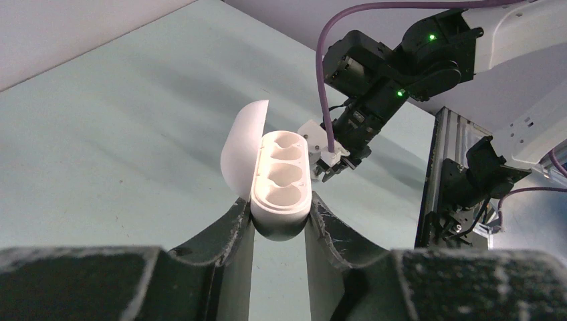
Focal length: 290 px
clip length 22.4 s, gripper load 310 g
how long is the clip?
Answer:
22.4 s
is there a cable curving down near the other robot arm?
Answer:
yes, there is
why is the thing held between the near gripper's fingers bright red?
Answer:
it's not red, it's white
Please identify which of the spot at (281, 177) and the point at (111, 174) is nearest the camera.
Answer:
The spot at (281, 177)
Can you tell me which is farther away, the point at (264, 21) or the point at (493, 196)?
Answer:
The point at (264, 21)
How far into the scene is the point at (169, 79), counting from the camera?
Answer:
22.3 inches
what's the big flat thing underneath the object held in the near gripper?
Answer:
table
